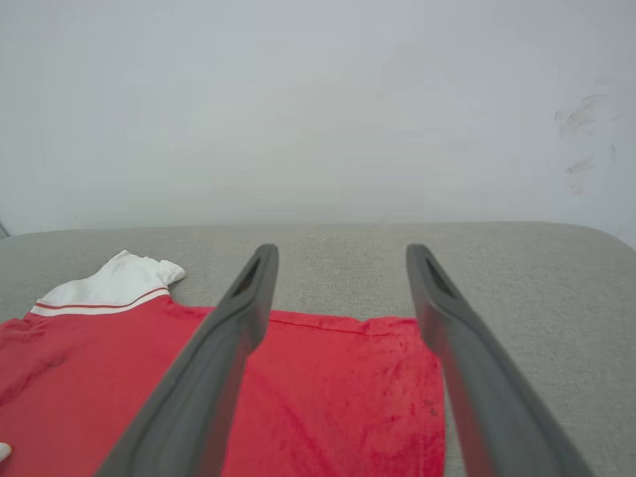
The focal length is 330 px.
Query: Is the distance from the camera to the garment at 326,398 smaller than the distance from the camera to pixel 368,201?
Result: Yes
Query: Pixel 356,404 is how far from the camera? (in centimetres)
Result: 24.3 cm
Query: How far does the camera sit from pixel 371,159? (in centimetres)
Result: 60.6 cm
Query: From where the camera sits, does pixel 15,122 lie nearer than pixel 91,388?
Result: No
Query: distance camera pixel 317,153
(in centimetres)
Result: 62.2 cm
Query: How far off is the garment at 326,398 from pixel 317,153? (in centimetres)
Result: 47.0 cm
